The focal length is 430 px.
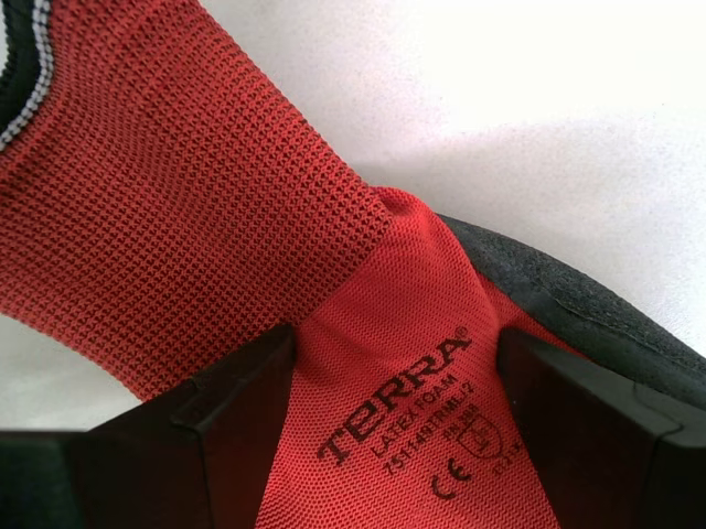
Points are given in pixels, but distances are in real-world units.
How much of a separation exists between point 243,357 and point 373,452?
4.6 centimetres

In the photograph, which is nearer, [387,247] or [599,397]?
[599,397]

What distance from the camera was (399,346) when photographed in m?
0.106

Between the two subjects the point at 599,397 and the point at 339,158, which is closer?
the point at 599,397

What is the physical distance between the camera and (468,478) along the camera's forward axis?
4.14 inches

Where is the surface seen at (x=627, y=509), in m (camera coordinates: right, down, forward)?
(0.040, 0.036, 0.063)

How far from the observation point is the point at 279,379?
9.1 cm

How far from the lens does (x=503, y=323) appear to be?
107 mm

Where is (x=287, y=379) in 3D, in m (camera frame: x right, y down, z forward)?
(-0.017, 0.026, 0.098)

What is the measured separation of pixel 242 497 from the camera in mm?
73

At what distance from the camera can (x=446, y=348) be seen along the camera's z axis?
0.104 metres

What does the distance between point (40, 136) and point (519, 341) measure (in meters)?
0.123

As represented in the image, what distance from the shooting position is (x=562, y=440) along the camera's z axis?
78mm

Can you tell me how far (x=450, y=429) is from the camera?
105 mm

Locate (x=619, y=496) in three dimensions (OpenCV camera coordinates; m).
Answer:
(0.039, 0.035, 0.064)

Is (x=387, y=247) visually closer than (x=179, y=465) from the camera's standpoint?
No

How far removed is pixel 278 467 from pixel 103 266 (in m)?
0.069

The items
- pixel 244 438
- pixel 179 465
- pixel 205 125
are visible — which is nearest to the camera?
pixel 179 465

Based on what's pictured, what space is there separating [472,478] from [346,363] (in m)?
0.042

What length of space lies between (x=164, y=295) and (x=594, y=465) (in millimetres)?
101

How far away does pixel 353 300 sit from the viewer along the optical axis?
10.8 cm

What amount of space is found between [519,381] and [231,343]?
0.233 feet

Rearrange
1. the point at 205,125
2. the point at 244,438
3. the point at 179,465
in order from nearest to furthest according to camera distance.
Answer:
the point at 179,465
the point at 244,438
the point at 205,125
